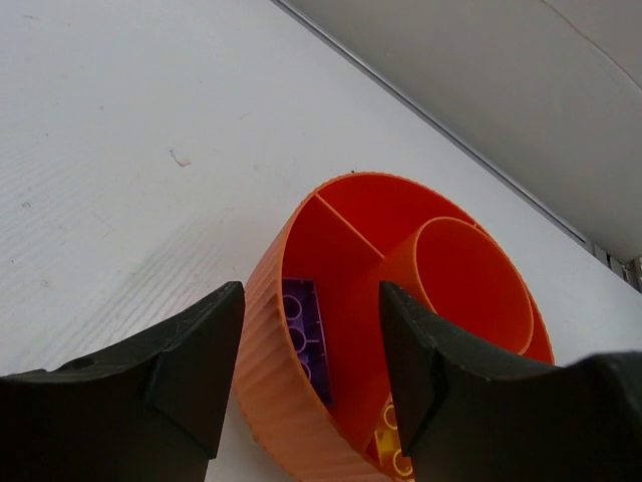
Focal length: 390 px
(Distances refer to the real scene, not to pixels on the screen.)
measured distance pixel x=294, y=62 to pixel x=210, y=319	35 cm
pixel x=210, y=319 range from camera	11 cm
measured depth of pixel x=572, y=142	49 cm
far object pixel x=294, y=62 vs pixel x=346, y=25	pixel x=346, y=25
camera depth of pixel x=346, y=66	44 cm
